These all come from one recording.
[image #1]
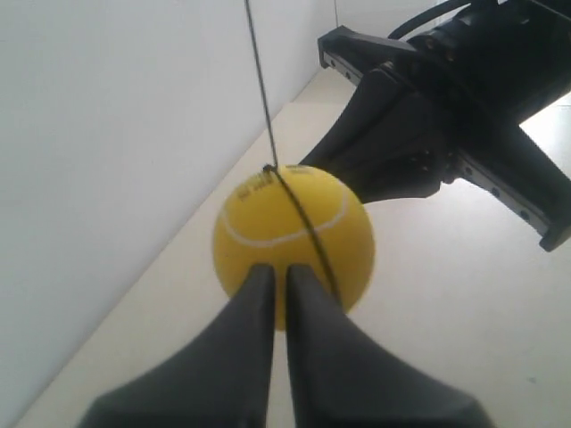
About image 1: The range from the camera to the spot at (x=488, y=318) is 356 millimeters.
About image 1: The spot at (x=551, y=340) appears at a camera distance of 330 millimeters.
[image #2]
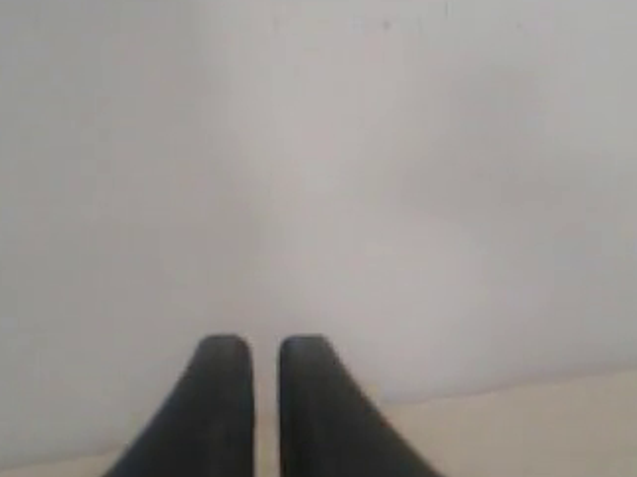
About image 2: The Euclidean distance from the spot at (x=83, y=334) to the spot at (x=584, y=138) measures 362 millimeters.
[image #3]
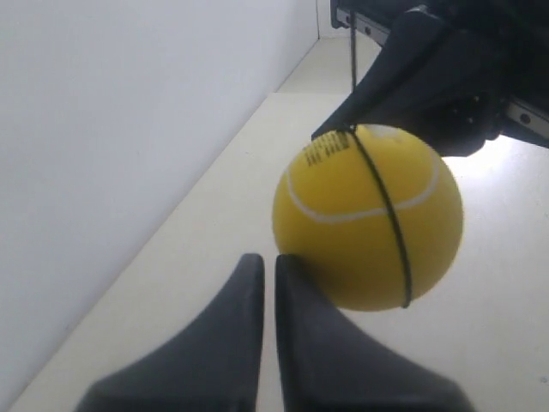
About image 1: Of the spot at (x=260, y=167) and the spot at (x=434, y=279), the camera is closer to the spot at (x=434, y=279).
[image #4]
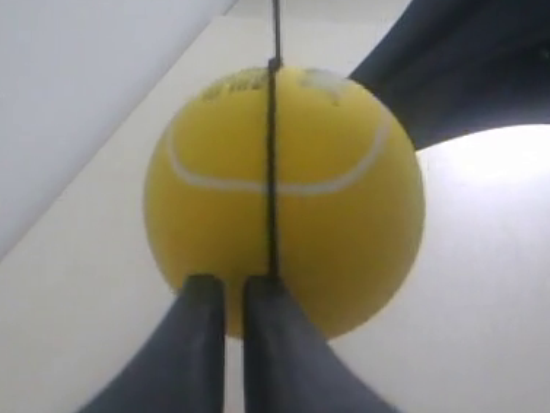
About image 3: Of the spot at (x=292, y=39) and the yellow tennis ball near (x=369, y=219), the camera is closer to the yellow tennis ball near (x=369, y=219).
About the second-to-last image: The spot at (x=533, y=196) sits 429 millimeters from the camera.
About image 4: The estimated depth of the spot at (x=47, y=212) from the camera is 512 millimeters.
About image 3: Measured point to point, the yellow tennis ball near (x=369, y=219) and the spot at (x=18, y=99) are 294 millimeters apart.
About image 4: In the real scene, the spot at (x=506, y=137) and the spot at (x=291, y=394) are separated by 505 millimeters, point to point.
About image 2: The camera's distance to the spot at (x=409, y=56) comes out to 622 millimeters.
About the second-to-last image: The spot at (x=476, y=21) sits 147 millimeters from the camera.
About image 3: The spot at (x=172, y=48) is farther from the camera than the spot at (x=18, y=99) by 173 millimeters.
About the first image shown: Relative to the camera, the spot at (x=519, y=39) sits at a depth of 177 millimeters.
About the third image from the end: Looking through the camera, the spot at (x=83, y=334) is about 626 millimeters away.
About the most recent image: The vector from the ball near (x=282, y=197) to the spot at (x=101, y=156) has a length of 469 millimeters.
